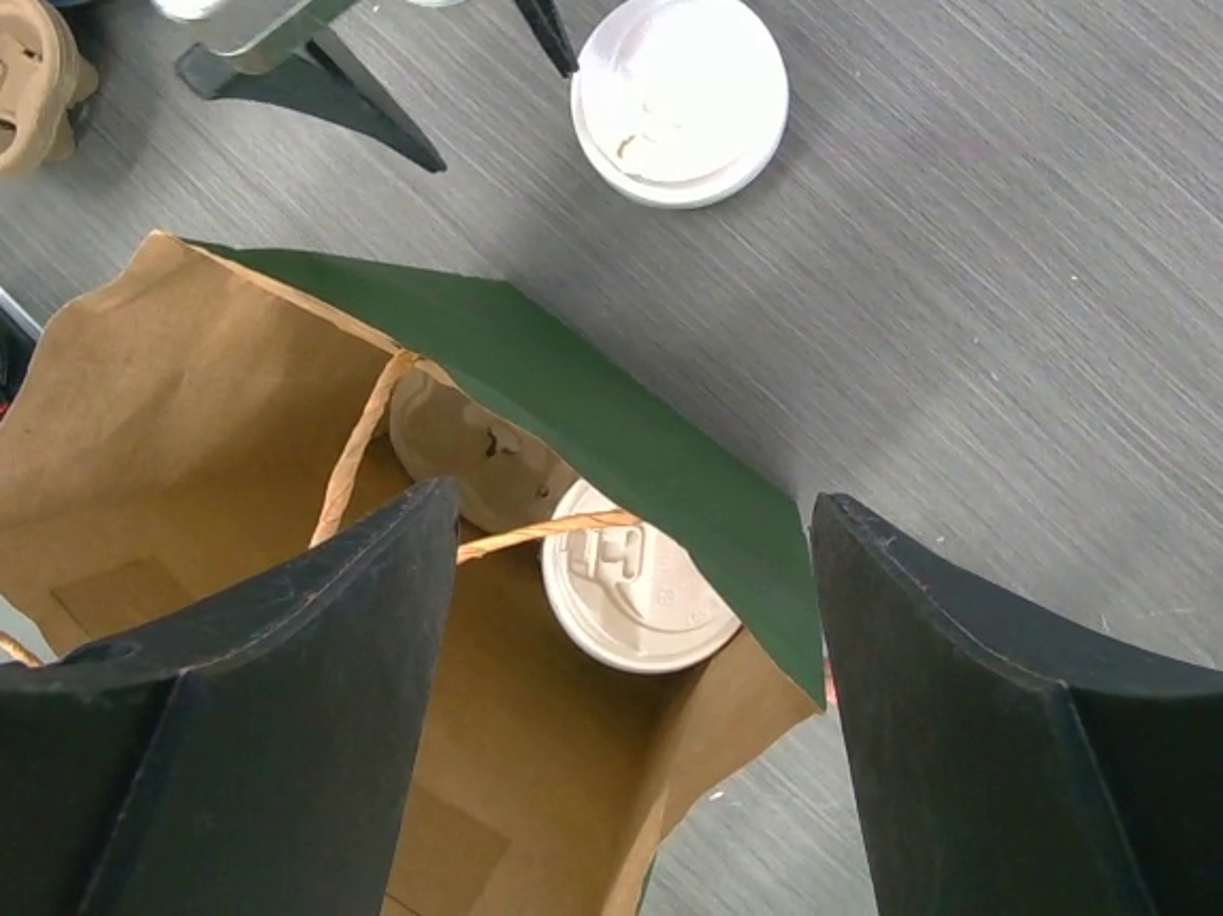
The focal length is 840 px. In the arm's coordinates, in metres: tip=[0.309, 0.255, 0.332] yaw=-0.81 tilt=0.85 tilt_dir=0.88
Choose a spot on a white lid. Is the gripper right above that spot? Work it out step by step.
White lid: at (678, 94)
Where the gripper would land: (719, 419)
Gap right in the picture ≈ -0.012 m
Gap up in the picture ≈ 0.137 m
Picture right, in the arm's axes = (cos(yaw), sin(yaw)) = (cos(-0.81), sin(-0.81)) = (0.689, -0.724)
Picture up, in the arm's axes = (-sin(yaw), cos(yaw)) = (0.724, 0.689)
Move = gap right * picture right + gap up * picture up = -0.012 * (0.689, -0.724) + 0.137 * (0.724, 0.689) = (0.091, 0.103) m
Target = tip + move = (0.309, 0.255) + (0.091, 0.103) = (0.400, 0.358) m
Length of the move = sqrt(0.091^2 + 0.103^2) = 0.137 m
Lined up (within 0.02 m)? 0.137 >= 0.02, so no
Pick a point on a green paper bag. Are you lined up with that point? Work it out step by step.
Green paper bag: at (182, 424)
Where the gripper would land: (719, 419)
Gap right in the picture ≈ -0.174 m
Gap up in the picture ≈ 0.006 m
Picture right, in the arm's axes = (cos(yaw), sin(yaw)) = (cos(-0.81), sin(-0.81)) = (0.689, -0.724)
Picture up, in the arm's axes = (-sin(yaw), cos(yaw)) = (0.724, 0.689)
Move = gap right * picture right + gap up * picture up = -0.174 * (0.689, -0.724) + 0.006 * (0.724, 0.689) = (-0.116, 0.130) m
Target = tip + move = (0.309, 0.255) + (-0.116, 0.130) = (0.193, 0.385) m
Length of the move = sqrt((-0.116)^2 + 0.130^2) = 0.174 m
Lined up (within 0.02 m)? 0.174 >= 0.02, so no
